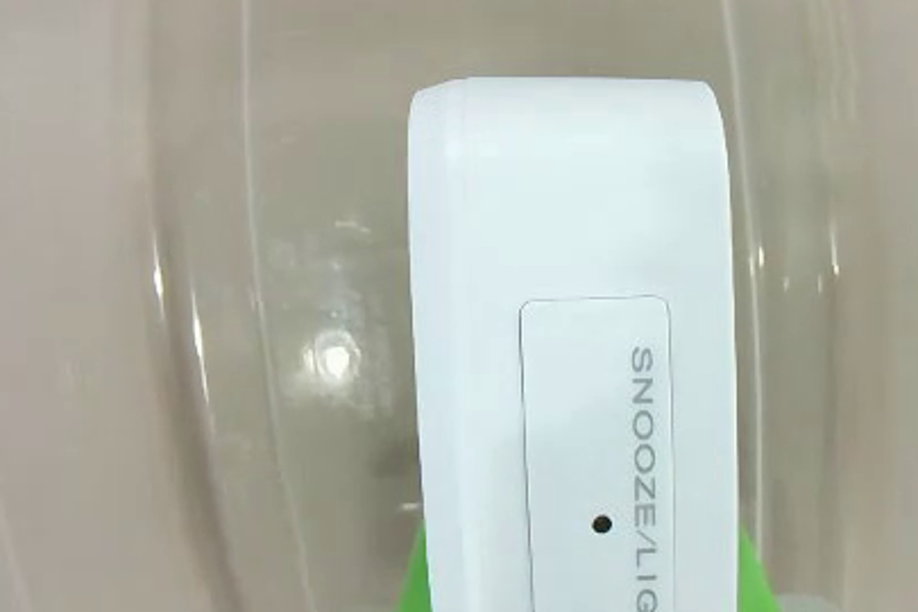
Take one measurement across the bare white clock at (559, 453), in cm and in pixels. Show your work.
Physical size ≈ 4.2 cm
Endpoints: (422, 458), (734, 447)
Apparent size = √((734 - 422)² + (458 - 447)²) = 312 px
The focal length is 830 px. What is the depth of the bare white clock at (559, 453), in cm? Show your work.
Distance from the camera = focal length · physical size / apparent size = 830 · 4.2 / 312 = 11.2 cm
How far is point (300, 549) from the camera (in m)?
0.193
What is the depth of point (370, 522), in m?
0.193
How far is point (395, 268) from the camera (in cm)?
18.7
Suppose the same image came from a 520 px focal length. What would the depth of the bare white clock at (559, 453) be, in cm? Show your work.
Distance from the camera = focal length · physical size / apparent size = 520 · 4.2 / 312 = 7.0 cm
